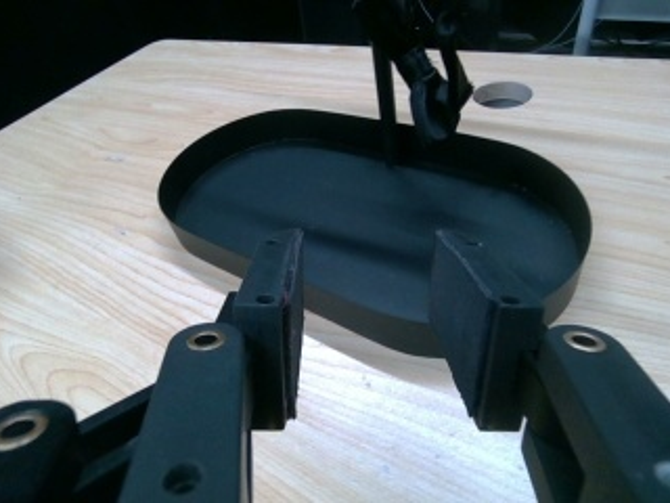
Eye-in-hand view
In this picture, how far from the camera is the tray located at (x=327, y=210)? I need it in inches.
Approximately 12.7 inches
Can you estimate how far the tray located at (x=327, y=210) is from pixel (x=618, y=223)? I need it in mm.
Approximately 182 millimeters
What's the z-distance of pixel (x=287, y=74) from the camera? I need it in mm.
Approximately 513 millimeters
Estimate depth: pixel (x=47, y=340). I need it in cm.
Approximately 28.2 centimeters
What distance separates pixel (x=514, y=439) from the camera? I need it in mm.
Approximately 194 millimeters
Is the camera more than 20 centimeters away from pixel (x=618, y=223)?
Yes
